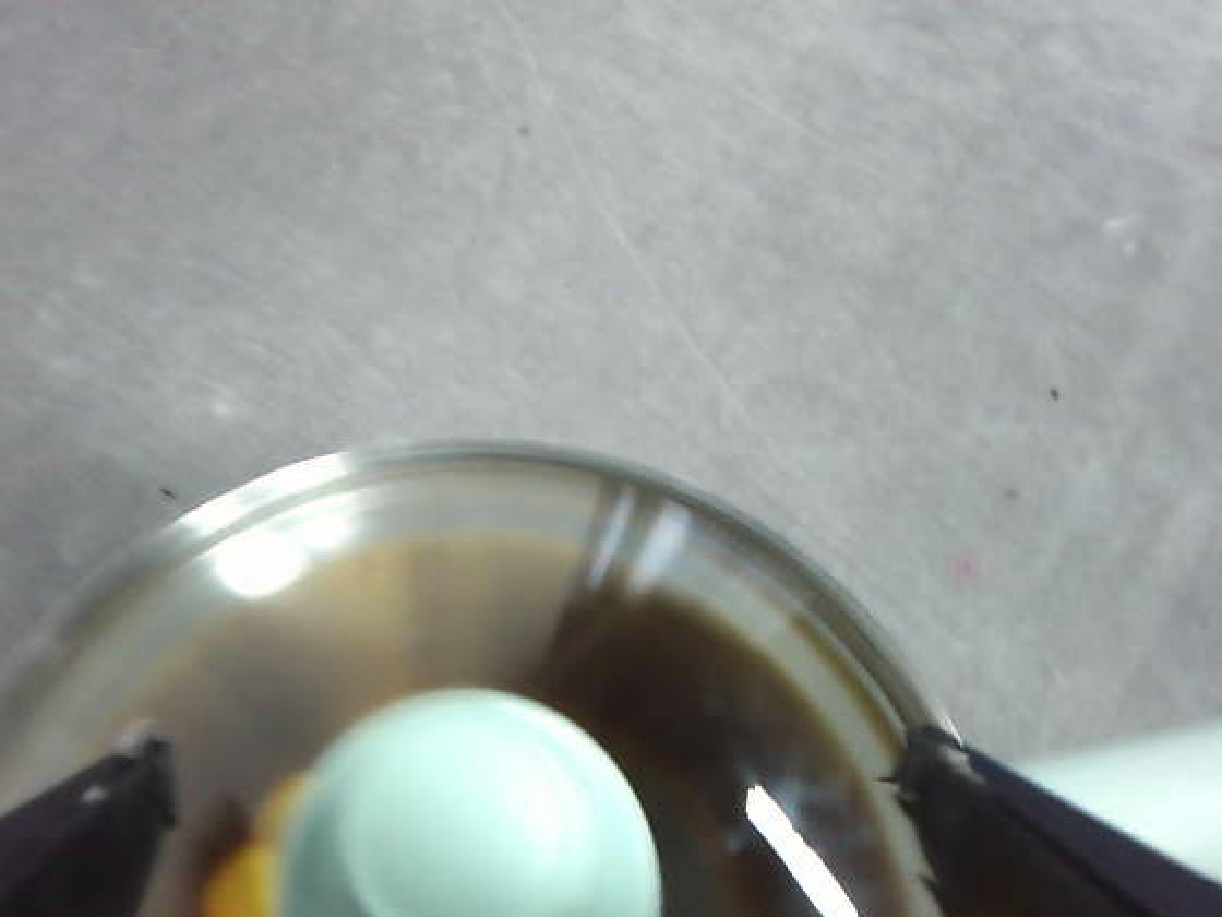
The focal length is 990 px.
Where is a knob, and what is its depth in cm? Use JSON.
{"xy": [474, 876], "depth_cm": 10.6}
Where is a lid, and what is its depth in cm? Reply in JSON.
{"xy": [699, 658], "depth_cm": 16.4}
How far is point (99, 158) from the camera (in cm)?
41.6
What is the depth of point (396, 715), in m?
0.12
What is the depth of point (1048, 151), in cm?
44.4
